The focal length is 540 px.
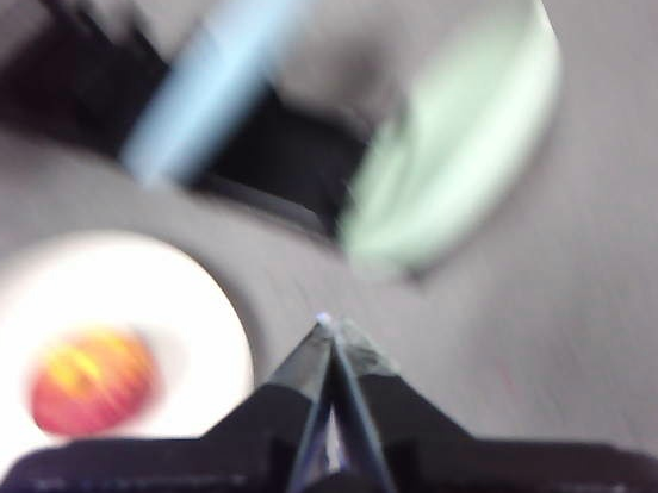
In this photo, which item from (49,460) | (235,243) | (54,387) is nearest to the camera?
(49,460)

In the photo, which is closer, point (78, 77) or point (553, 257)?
point (553, 257)

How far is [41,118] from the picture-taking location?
0.438 meters

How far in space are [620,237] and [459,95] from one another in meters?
0.182

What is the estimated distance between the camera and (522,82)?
26.0 centimetres

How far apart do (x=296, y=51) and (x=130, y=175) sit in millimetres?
193

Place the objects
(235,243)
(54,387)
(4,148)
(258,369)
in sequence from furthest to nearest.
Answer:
(4,148), (235,243), (258,369), (54,387)

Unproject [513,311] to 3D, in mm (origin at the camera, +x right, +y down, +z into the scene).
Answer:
(138, 49, 404)

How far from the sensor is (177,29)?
0.512 m

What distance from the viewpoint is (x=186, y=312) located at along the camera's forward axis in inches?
15.22

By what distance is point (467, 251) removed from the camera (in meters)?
0.423

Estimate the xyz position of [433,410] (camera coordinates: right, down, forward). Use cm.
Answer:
(1.7, 2.7, 8.9)

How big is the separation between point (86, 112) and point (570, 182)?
403 mm

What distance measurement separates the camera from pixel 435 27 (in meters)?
0.522

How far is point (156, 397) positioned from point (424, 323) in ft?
0.639

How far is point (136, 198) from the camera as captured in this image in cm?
43.3

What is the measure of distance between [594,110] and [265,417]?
0.493 m

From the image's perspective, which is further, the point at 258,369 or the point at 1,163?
the point at 1,163

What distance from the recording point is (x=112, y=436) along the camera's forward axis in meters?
0.317

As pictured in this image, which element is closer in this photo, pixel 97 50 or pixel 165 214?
pixel 165 214

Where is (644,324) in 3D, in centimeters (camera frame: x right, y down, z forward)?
(23.4, 5.8, 40.2)

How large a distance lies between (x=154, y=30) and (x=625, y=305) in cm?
47.5

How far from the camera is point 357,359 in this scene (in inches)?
4.24
